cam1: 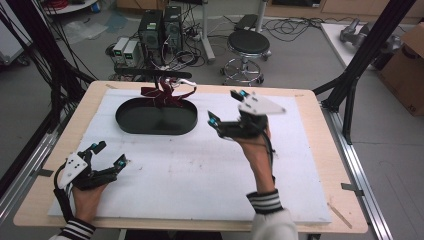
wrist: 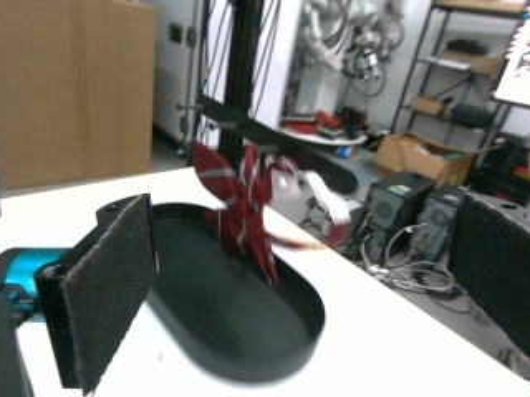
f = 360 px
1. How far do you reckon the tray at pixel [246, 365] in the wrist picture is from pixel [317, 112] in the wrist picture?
Approximately 3.05 m.
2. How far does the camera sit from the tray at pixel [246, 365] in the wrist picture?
Approximately 0.31 m.
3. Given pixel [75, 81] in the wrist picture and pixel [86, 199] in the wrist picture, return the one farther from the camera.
Pixel [75, 81] in the wrist picture.
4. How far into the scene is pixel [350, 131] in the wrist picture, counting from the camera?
Approximately 3.21 m.
